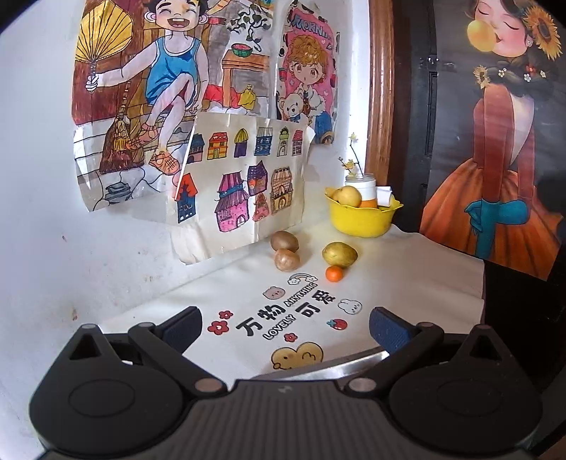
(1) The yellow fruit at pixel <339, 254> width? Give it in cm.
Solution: My estimate is 6.2 cm.
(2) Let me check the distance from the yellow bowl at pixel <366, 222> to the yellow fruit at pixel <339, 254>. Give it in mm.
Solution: I'd say 171 mm.
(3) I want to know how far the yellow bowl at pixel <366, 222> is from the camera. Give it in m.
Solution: It's roughly 0.638 m from the lens.
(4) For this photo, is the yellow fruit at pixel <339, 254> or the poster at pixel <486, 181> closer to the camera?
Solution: Should be the yellow fruit.
